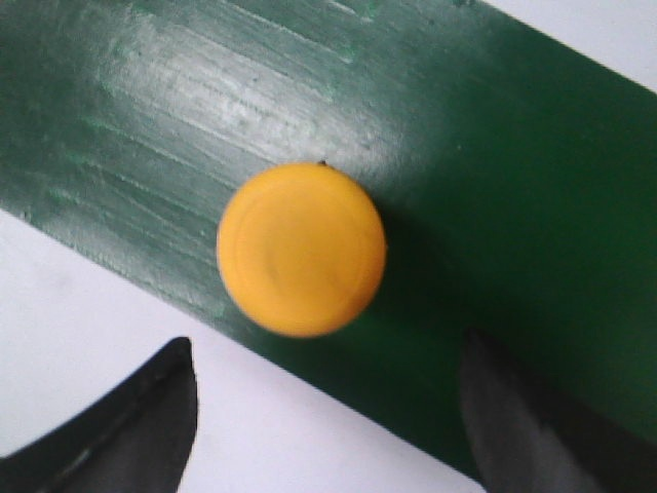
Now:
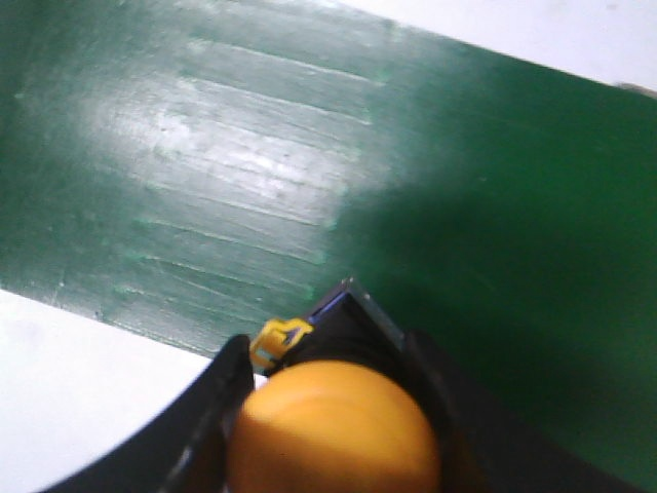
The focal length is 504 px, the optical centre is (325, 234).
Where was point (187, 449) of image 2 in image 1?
on the gripper
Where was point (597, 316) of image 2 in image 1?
out of view
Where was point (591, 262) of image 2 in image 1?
out of view
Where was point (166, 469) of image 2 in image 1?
on the gripper
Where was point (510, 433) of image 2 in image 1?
on the gripper
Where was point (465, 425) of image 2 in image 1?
on the gripper
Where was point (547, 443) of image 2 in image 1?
on the gripper
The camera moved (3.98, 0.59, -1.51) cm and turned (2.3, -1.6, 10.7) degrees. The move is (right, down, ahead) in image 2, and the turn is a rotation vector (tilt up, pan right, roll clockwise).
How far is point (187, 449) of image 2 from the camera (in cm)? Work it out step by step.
Match in image 1: it moves with the camera, so can't triangulate
Depth: about 7.0 cm
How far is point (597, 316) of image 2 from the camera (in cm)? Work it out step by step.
Match in image 1: out of view, so can't triangulate
Depth: about 19.3 cm
